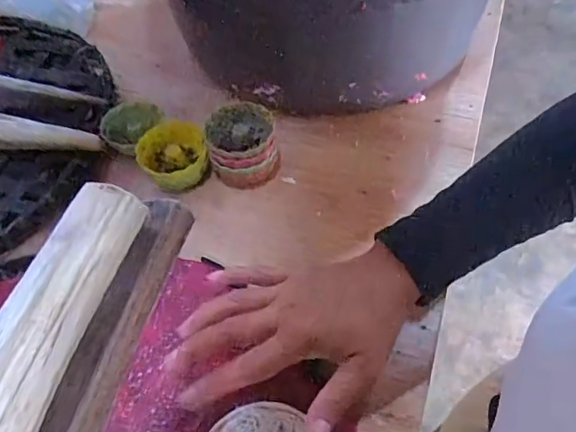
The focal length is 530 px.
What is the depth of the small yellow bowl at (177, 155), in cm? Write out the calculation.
Opposite edges: (135, 155), (209, 155)
Real span ≈ 6.7 cm
Span in pixels = 209 − 135 = 74 px
Distance from the camera = focal length × real span / span in pixels = 530 × 6.7 / 74 = 48.0 cm
